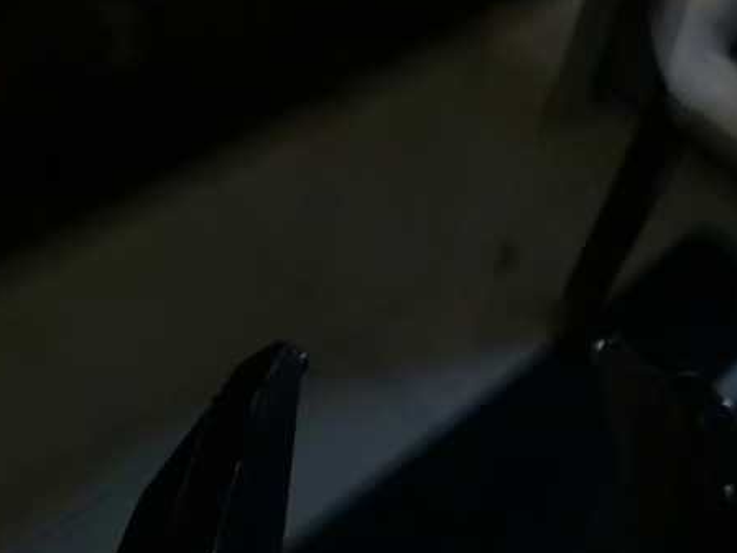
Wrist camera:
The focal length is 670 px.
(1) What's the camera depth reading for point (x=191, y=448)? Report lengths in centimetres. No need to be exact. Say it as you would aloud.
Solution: Eight centimetres.
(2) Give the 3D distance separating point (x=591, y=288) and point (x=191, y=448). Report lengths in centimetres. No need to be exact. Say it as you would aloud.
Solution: Eighty-nine centimetres.
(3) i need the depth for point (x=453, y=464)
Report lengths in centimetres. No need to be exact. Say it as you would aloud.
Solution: Eighty-six centimetres.
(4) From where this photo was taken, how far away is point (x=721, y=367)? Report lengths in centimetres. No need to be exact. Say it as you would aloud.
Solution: Eighty-eight centimetres.
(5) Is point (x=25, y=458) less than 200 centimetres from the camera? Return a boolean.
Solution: True
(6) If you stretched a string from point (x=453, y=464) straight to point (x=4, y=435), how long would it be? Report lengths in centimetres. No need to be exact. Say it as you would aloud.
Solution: Sixty centimetres.
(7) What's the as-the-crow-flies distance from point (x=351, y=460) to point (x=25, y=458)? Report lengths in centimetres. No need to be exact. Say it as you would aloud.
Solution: Forty-three centimetres.
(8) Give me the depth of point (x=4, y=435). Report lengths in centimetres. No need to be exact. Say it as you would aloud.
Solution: Ninety centimetres.
